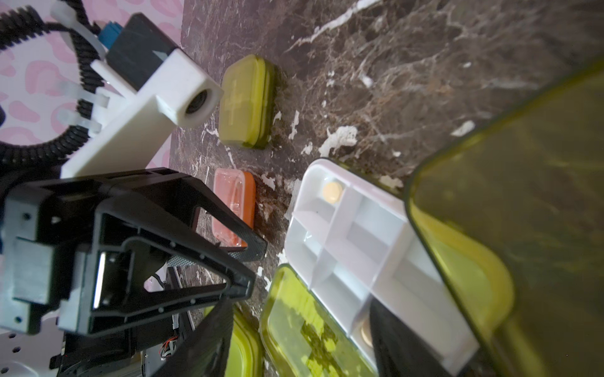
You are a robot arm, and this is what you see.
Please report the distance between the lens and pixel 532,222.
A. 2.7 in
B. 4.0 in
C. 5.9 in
A
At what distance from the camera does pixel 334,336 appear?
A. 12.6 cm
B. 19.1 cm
A
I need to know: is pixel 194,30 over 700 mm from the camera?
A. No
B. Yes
A
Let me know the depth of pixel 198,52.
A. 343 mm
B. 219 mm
A
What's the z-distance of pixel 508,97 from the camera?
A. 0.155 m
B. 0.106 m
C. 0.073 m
C
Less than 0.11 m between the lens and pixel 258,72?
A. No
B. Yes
A
